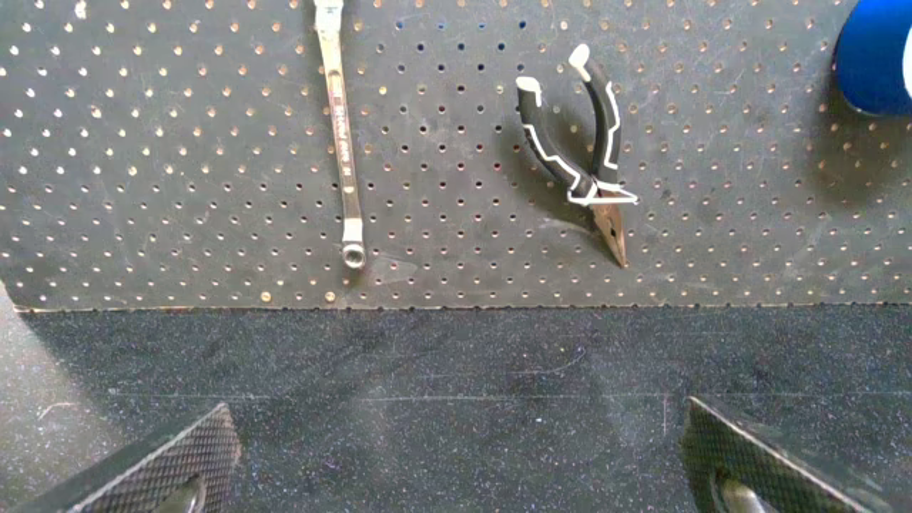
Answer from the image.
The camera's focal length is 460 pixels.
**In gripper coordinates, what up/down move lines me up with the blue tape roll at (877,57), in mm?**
You'd move 59 mm up.

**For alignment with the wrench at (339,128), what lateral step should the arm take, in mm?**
89 mm left or so.

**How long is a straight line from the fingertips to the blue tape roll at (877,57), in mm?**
About 351 mm.

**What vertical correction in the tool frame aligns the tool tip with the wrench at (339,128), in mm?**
12 mm up.

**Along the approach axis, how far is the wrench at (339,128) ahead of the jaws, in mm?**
Estimated 246 mm.

